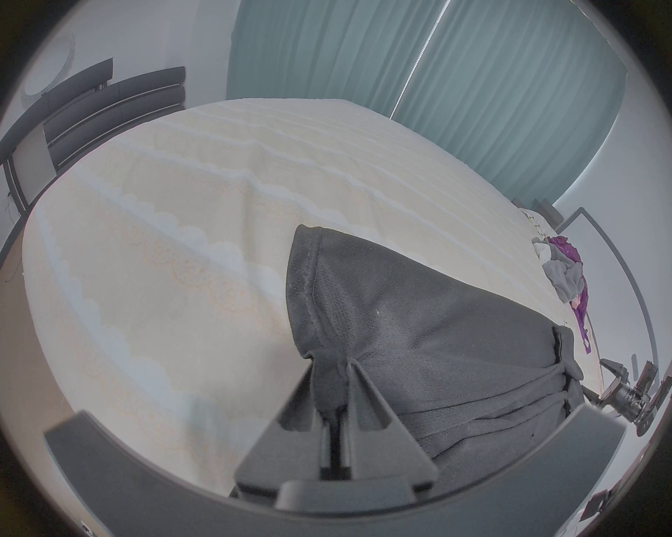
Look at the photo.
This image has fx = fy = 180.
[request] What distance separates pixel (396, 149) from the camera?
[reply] Looks like 37.4 centimetres.
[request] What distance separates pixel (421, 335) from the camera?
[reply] Looks like 11.2 centimetres.
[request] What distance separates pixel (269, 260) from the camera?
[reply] Looks like 11.0 centimetres.
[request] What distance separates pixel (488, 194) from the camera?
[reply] Looks like 55.8 centimetres.
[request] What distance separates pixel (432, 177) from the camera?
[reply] Looks like 33.3 centimetres.
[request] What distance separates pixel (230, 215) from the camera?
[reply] Looks like 11.9 centimetres.
